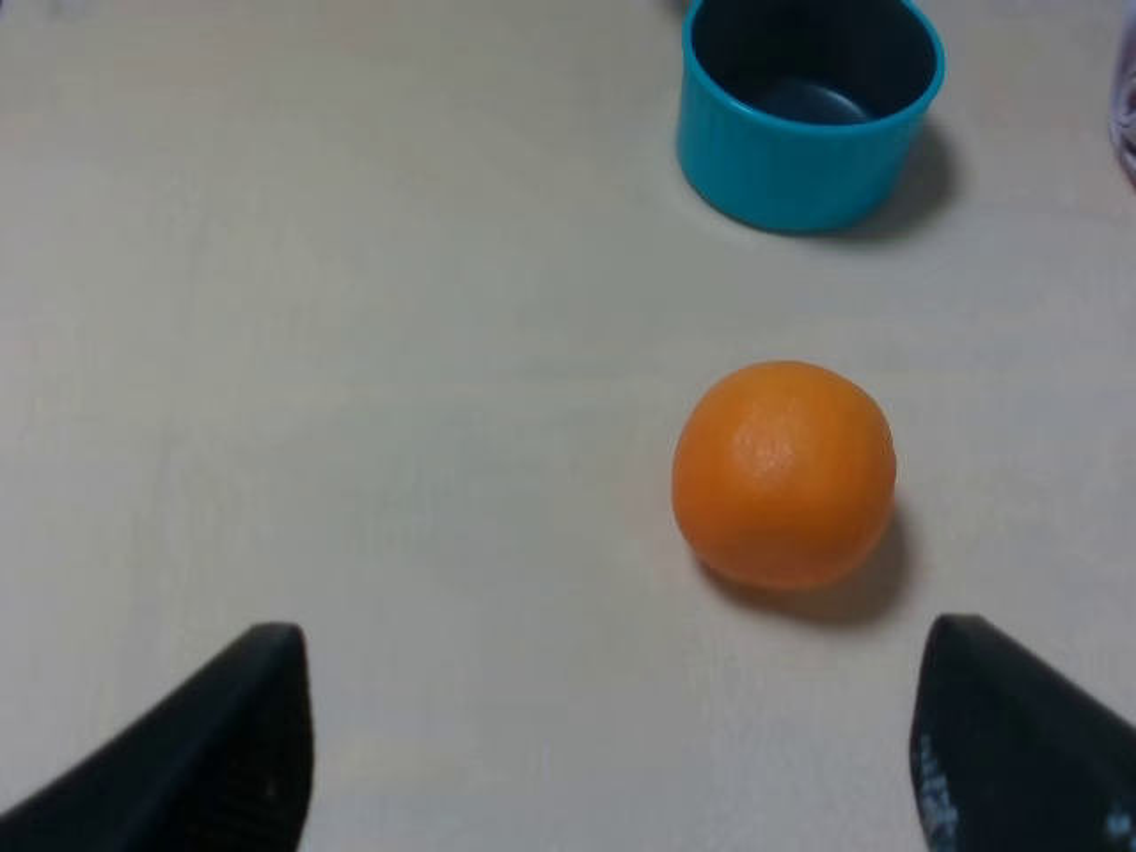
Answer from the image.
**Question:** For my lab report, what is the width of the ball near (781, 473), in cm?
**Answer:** 7.4

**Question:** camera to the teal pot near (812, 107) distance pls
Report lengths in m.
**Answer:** 0.503

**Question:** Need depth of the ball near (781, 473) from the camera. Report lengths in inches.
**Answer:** 13.6

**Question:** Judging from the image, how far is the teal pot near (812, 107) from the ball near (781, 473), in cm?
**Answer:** 23.1

